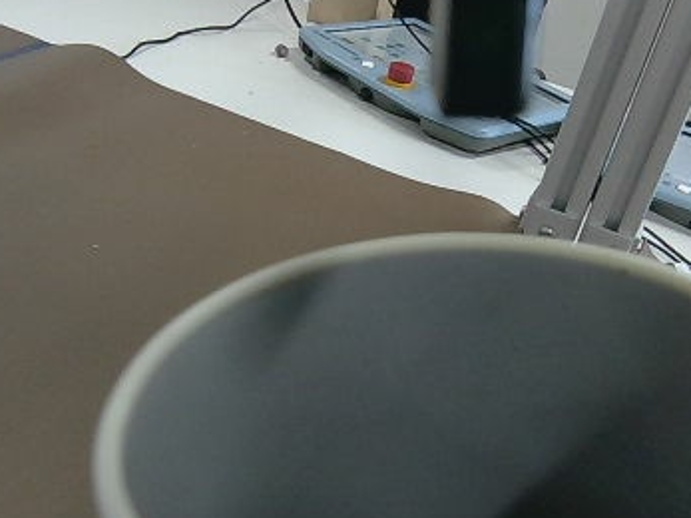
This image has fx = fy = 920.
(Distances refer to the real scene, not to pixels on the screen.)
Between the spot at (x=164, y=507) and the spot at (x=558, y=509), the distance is 6 cm.
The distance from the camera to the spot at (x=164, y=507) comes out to 12 cm.
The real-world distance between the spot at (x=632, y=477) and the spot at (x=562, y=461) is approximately 1 cm.
